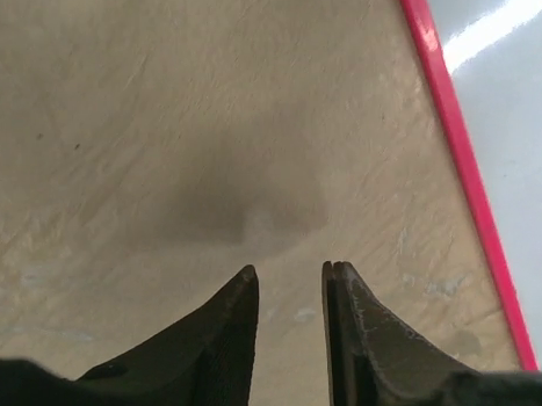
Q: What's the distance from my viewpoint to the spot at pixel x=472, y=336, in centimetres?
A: Somewhere near 19.9 cm.
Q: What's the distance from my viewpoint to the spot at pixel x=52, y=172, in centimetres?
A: Somewhere near 14.5 cm.
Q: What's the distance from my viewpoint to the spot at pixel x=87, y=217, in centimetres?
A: Somewhere near 15.3 cm.
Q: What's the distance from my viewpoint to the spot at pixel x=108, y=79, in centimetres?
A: Somewhere near 13.4 cm.
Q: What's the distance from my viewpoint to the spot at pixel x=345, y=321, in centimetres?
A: Somewhere near 10.4 cm.
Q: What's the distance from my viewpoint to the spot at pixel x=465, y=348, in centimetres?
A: Somewhere near 20.2 cm.
